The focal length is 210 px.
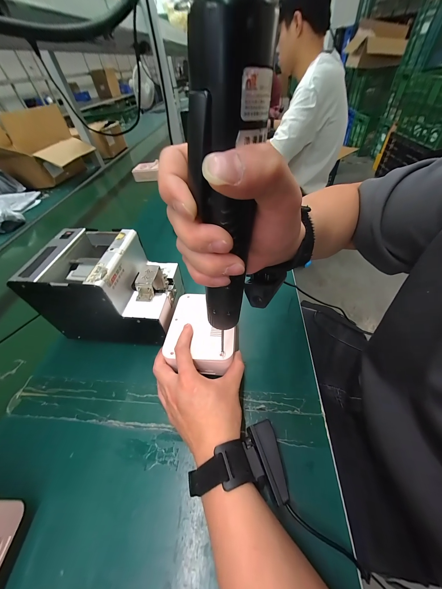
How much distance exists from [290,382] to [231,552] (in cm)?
18.6

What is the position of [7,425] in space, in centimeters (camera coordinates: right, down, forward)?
(-29.4, 18.0, 28.5)

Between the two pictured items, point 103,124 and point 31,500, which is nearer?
point 31,500

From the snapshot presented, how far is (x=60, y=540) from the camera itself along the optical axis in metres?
0.212

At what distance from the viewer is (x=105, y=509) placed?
0.227 meters

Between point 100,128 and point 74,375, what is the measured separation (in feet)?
4.256

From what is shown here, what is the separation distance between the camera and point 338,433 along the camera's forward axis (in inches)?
15.10

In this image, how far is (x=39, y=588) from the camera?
0.631 feet

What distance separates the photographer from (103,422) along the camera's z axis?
280mm

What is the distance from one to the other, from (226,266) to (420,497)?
0.337 metres

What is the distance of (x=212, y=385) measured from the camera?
244mm

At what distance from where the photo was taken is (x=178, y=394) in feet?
0.787

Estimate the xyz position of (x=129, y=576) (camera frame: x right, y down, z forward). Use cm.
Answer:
(-8.5, 26.2, 19.2)

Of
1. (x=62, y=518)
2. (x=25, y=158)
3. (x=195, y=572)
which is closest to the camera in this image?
(x=195, y=572)

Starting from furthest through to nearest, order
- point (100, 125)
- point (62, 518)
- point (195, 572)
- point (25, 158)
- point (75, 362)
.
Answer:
point (100, 125) → point (25, 158) → point (75, 362) → point (62, 518) → point (195, 572)

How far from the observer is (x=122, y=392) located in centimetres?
30.6

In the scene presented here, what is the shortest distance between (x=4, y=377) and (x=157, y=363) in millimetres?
288

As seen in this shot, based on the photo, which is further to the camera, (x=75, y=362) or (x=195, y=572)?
(x=75, y=362)

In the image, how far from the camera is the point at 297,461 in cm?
24.4

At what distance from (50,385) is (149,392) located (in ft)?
0.512

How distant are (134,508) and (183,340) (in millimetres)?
185

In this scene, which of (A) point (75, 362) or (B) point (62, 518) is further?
(A) point (75, 362)

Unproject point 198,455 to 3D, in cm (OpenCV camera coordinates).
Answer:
(-2.3, 16.7, 21.4)
